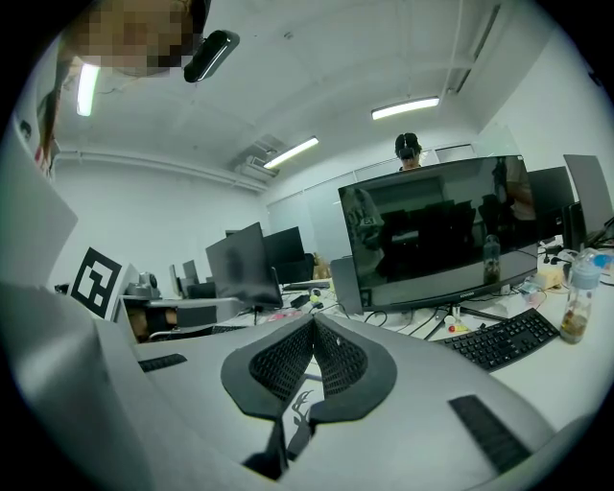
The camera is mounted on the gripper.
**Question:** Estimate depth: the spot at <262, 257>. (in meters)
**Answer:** 0.552 m

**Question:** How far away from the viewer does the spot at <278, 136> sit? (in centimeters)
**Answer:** 261.3 cm

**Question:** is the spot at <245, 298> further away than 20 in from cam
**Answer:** yes

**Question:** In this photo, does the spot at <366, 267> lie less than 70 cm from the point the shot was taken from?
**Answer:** yes

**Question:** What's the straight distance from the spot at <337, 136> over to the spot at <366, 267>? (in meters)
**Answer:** 3.274 m

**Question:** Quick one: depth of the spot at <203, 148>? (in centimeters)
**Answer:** 220.3 cm

